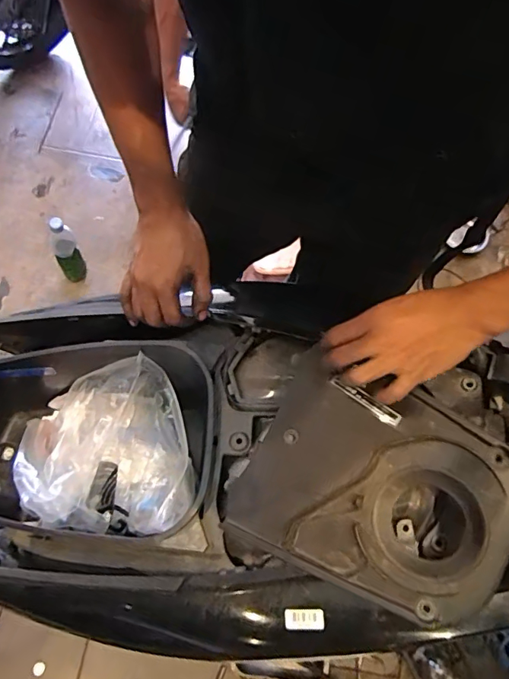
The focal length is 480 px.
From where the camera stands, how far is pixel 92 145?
156.7cm

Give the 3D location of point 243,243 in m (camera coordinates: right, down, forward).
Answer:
(-0.014, -0.121, 0.612)

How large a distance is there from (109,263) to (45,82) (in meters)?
0.77

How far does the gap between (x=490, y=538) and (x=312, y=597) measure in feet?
0.53

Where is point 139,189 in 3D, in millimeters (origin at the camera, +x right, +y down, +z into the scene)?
(-114, -147, 472)

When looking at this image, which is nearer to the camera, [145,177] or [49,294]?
[145,177]

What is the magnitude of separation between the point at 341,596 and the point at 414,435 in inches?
6.15

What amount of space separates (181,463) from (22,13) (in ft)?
5.04

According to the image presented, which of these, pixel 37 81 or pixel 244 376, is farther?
pixel 37 81

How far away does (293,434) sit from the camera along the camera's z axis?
1.504 feet

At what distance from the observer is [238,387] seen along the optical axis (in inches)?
20.25

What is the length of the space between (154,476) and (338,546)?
242 mm

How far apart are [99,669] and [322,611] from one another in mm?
922

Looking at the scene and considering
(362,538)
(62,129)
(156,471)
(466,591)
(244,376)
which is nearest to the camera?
(466,591)

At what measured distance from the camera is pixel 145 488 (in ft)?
1.86

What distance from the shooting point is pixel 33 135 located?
61.72 inches

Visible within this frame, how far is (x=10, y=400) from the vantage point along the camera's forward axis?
72.9 centimetres

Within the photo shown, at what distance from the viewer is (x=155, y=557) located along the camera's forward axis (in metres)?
0.48

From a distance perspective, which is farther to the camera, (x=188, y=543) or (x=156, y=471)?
(x=156, y=471)

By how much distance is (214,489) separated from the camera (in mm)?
480

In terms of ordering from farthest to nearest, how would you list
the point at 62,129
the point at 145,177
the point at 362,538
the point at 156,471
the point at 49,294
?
the point at 62,129 → the point at 49,294 → the point at 156,471 → the point at 145,177 → the point at 362,538

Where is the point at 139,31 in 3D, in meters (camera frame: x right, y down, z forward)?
(-0.096, -0.256, 0.401)

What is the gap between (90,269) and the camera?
1.38 meters
